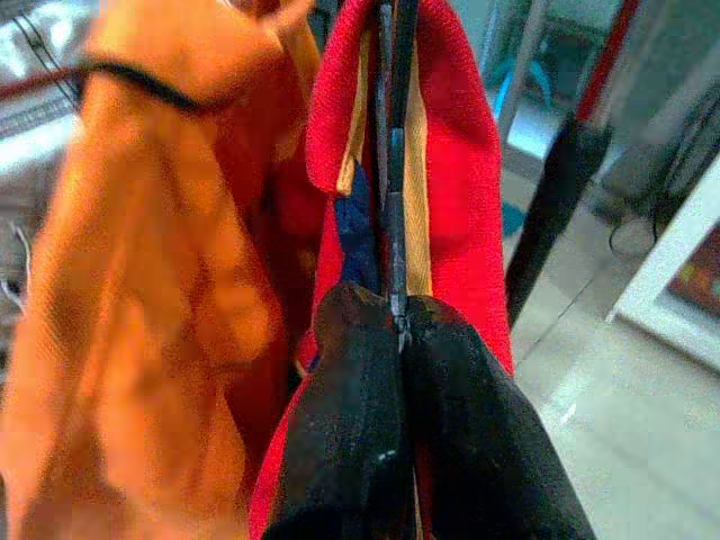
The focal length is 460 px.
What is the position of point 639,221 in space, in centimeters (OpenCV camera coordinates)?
(67.0, -10.5, 107.8)

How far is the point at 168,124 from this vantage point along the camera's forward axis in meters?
0.169

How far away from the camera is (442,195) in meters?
0.126

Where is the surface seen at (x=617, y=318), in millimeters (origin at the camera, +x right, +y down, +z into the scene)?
(579, 121, 1014)

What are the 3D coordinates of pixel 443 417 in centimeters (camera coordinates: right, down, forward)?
(1.1, 2.1, 6.2)

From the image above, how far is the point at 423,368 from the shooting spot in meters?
0.071

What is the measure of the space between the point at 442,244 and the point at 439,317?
0.183 feet

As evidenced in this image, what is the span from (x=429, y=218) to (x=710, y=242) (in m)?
0.912

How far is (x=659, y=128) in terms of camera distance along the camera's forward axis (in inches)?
37.99

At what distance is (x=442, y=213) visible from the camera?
0.128 metres

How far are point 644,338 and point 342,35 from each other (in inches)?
42.89

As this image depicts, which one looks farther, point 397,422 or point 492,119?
point 492,119

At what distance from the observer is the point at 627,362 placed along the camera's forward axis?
939mm

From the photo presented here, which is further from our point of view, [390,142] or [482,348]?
[390,142]

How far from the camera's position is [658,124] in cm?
96.5

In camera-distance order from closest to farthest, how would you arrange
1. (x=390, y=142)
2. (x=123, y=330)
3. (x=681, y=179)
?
(x=390, y=142)
(x=123, y=330)
(x=681, y=179)

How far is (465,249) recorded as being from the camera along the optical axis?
0.131m

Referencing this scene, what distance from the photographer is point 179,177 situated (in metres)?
0.180

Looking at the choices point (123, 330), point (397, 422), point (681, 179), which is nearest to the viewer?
point (397, 422)

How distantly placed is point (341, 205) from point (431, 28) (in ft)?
0.156

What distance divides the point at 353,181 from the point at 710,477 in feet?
3.257

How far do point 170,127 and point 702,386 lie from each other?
43.16 inches
